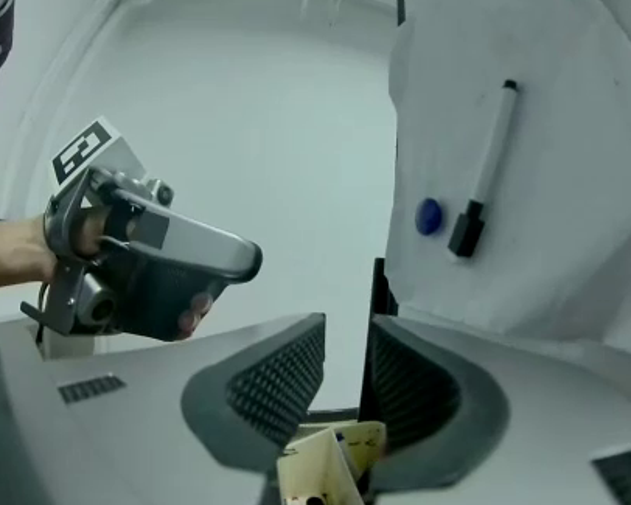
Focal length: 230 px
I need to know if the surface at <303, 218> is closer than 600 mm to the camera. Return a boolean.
False
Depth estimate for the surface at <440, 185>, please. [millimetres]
I'd estimate 158 mm.
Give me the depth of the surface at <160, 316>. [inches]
It's roughly 6.2 in from the lens.
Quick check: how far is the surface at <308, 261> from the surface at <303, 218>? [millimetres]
Estimated: 270 mm.
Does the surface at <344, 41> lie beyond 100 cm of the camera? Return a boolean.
True
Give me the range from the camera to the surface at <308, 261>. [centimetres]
It's about 147.1 cm away.
